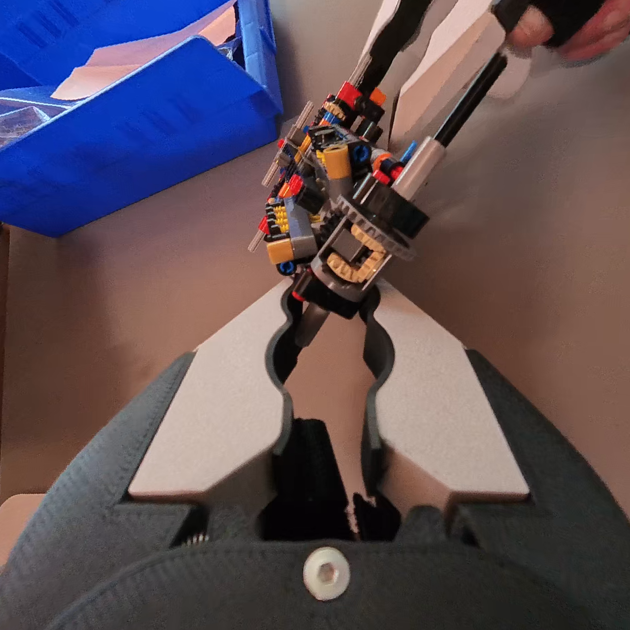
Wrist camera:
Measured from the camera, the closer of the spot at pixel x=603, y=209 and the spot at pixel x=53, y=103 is the spot at pixel x=603, y=209.
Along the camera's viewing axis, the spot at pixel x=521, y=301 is 20.7 cm out.
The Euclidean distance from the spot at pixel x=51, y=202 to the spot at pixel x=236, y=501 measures 37.1 cm.
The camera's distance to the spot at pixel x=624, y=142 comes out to 20.5 cm.
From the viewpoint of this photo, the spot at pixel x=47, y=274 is 38.7 cm away.
